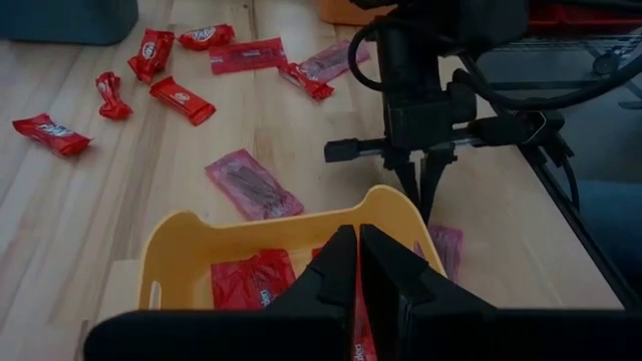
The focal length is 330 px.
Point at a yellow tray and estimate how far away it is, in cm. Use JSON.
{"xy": [191, 245], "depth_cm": 26.5}
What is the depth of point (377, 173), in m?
0.378
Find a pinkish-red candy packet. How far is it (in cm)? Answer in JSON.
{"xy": [244, 179], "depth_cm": 35.6}
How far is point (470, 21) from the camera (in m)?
0.236
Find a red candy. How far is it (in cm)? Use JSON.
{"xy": [177, 96], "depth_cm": 41.7}
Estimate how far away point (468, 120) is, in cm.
29.0
